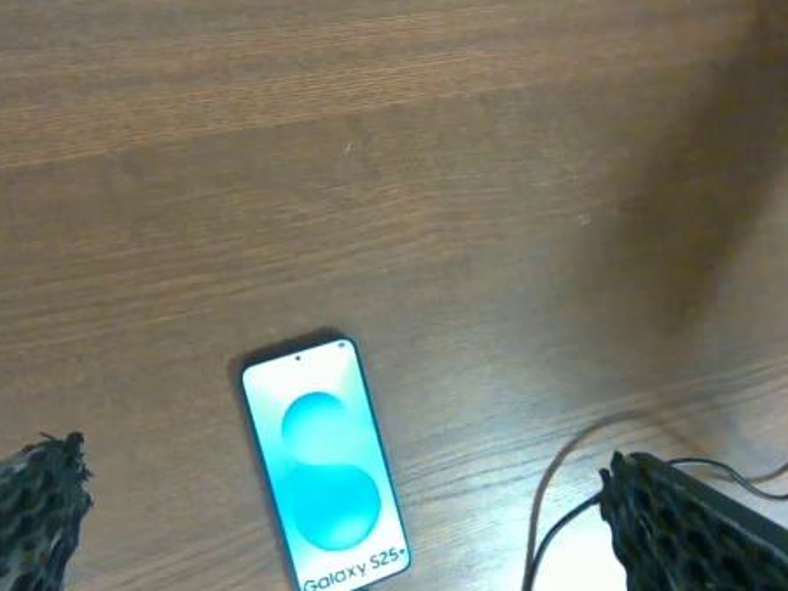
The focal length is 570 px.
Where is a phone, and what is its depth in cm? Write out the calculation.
Location: (310, 408)
Endpoints: (270, 485), (383, 454)
Size in pixels = √((383 - 270)² + (485 - 454)²) = 117 px
True size ≈ 7.3 cm
Depth = focal length · true size / size in pixels = 570 · 7.3 / 117 = 35.6 cm
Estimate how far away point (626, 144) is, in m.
0.426
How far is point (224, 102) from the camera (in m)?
0.352
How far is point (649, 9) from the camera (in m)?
0.435
